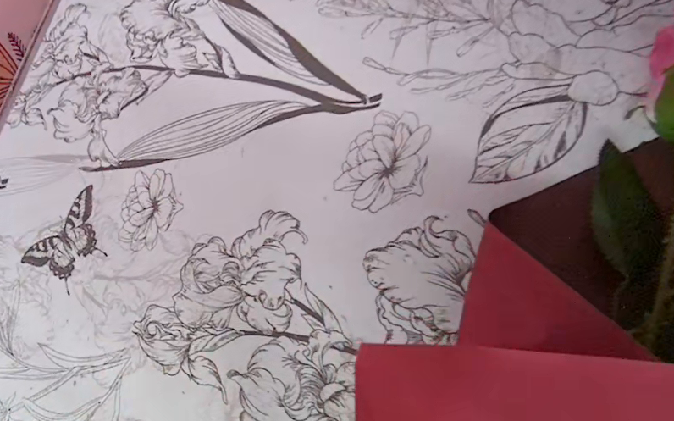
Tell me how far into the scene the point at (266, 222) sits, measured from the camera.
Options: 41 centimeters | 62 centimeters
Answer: 41 centimeters
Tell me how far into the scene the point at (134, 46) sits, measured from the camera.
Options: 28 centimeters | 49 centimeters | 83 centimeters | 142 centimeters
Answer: 49 centimeters
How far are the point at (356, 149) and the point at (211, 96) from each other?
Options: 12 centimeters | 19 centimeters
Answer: 12 centimeters
